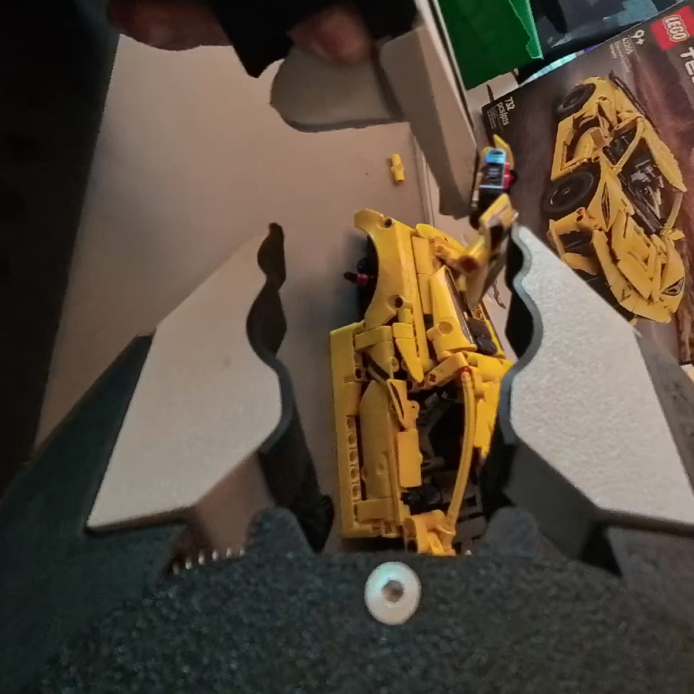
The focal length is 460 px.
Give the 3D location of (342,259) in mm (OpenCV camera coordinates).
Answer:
(-1, -58, 286)

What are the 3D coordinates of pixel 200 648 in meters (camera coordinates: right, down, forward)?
(-0.014, 0.029, 0.053)

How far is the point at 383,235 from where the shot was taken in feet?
0.82

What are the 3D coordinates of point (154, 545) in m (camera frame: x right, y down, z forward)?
(-0.023, 0.023, 0.066)

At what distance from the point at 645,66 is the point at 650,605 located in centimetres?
60.6

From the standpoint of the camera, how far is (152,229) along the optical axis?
199 millimetres

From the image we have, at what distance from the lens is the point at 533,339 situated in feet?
0.29

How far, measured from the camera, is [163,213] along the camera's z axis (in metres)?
0.20

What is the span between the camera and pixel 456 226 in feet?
1.36

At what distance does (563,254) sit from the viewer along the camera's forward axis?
0.51 metres

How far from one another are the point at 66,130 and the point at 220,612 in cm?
16.8

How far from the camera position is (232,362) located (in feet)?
0.29

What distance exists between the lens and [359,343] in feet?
0.81

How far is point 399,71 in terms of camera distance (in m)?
0.12

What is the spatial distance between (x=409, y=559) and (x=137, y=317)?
0.16 meters

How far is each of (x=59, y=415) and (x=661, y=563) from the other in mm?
167

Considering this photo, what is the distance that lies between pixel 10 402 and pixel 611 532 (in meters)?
0.15
